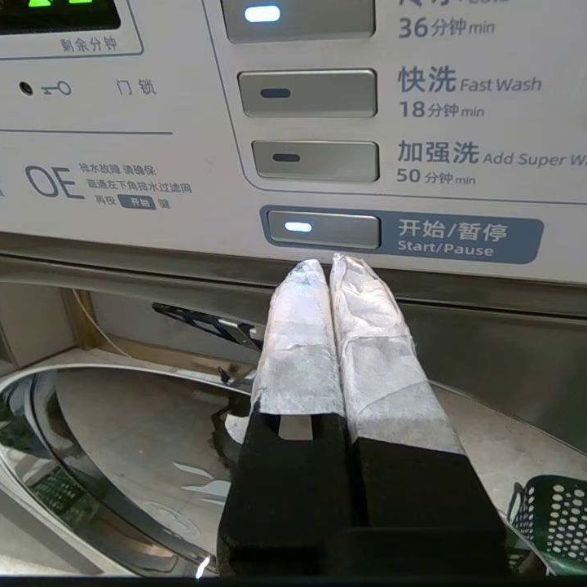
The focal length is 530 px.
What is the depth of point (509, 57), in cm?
9.6
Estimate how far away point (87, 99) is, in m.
0.129
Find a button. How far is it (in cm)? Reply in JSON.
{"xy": [331, 92], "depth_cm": 11.1}
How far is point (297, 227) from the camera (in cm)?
14.1
